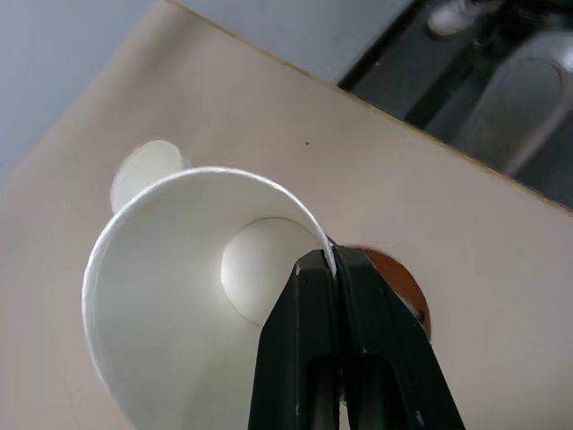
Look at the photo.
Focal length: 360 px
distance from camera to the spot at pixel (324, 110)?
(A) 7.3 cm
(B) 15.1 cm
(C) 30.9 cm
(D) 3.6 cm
C
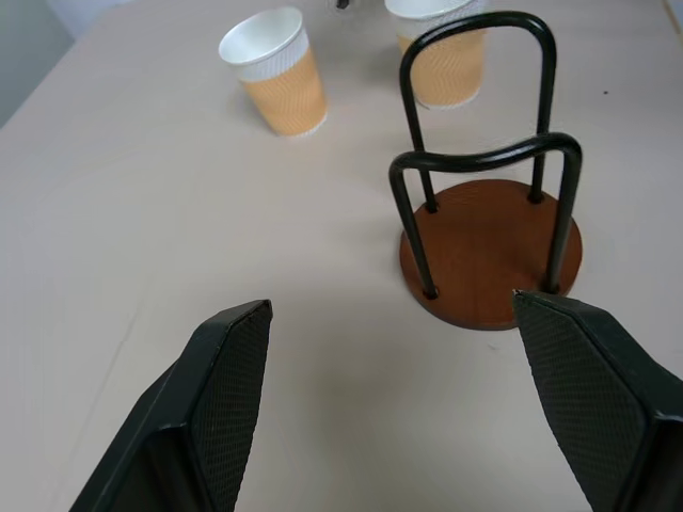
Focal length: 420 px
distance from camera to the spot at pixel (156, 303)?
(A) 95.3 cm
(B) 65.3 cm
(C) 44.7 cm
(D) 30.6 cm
D
